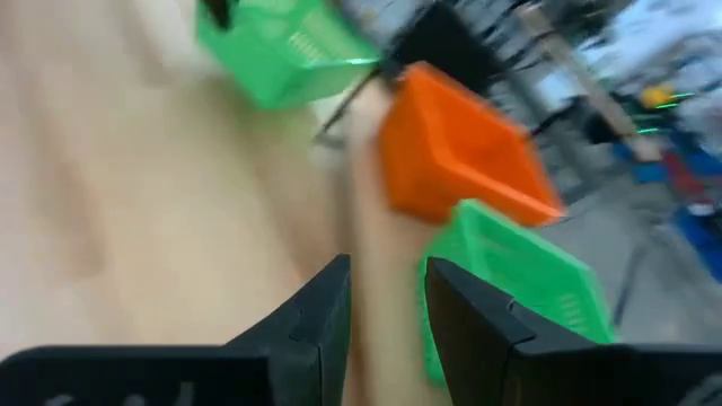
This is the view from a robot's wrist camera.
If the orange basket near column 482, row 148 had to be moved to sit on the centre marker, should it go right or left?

left

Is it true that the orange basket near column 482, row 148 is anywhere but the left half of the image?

yes

